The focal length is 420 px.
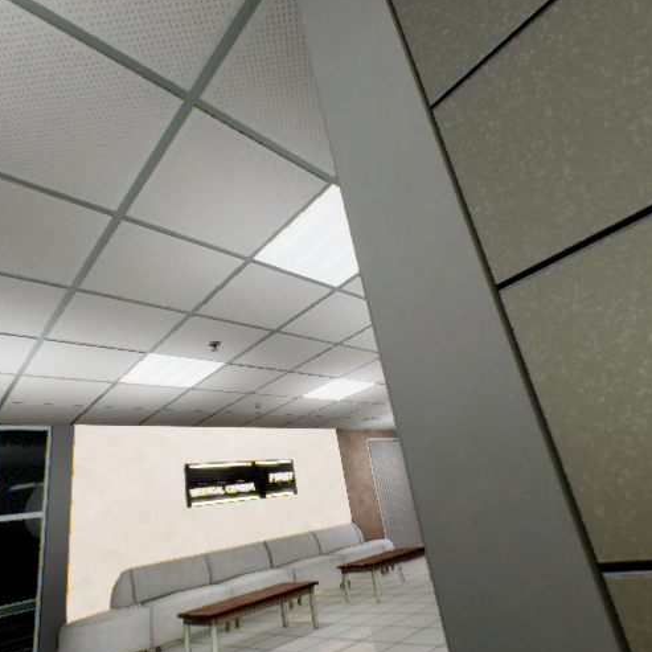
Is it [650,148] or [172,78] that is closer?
[650,148]

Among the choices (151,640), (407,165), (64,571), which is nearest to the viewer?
(407,165)

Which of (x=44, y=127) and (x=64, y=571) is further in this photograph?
(x=64, y=571)

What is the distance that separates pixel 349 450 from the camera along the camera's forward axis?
10478 millimetres

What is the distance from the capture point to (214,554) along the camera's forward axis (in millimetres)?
6949

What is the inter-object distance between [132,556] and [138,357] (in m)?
3.63

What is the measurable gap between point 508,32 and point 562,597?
3.55ft

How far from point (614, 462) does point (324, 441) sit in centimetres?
975

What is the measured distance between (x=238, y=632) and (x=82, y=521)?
9.13 feet

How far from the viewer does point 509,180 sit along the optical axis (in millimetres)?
863

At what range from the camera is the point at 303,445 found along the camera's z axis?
9.54 metres

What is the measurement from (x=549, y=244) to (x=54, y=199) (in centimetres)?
279

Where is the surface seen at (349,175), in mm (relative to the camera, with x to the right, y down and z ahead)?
(66, -404, 1174)

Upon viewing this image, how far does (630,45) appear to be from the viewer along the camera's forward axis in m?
0.75

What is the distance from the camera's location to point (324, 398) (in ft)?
25.2

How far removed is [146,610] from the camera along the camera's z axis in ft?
17.6

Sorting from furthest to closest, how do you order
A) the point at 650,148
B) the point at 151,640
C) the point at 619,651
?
the point at 151,640, the point at 650,148, the point at 619,651

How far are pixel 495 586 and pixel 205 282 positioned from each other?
3.34 meters

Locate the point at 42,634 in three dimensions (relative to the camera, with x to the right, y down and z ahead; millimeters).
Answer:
(-3635, 3973, 5229)

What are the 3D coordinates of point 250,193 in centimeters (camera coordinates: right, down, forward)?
(-49, -85, 283)

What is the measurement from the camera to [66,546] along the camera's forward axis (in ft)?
19.0

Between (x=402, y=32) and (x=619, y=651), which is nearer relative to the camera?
(x=619, y=651)

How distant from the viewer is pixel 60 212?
2.70m
